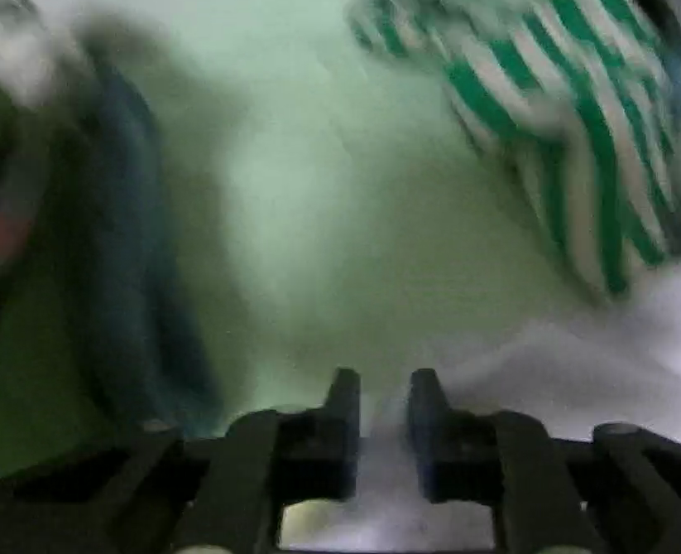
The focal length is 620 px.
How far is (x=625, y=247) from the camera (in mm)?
177

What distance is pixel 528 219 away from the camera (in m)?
0.21

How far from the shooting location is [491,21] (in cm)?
20.4

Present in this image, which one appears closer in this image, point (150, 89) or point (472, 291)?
point (472, 291)

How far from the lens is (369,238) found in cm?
22.0

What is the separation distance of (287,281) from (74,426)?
11.0 cm

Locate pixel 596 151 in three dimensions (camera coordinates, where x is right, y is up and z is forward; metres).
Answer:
(0.082, 0.040, 0.184)

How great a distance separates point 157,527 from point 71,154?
4.34 inches

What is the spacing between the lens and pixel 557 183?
192 millimetres

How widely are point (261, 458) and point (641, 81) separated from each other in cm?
18.0

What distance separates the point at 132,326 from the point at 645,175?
6.20 inches

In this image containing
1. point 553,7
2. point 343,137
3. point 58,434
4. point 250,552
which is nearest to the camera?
point 250,552

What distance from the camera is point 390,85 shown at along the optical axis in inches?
10.23

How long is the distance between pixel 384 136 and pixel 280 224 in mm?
57

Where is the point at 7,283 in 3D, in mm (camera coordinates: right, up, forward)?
(-69, -2, 114)

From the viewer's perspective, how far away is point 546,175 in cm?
19.5

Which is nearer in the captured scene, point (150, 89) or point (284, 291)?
point (284, 291)

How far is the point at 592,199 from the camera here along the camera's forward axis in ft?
0.60

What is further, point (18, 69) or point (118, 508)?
point (18, 69)

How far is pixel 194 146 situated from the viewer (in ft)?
0.85

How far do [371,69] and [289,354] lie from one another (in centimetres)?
13.9

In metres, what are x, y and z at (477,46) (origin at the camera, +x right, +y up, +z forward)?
(0.047, 0.081, 0.203)

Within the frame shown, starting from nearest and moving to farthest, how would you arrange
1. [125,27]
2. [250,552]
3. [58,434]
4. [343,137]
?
[250,552], [58,434], [343,137], [125,27]
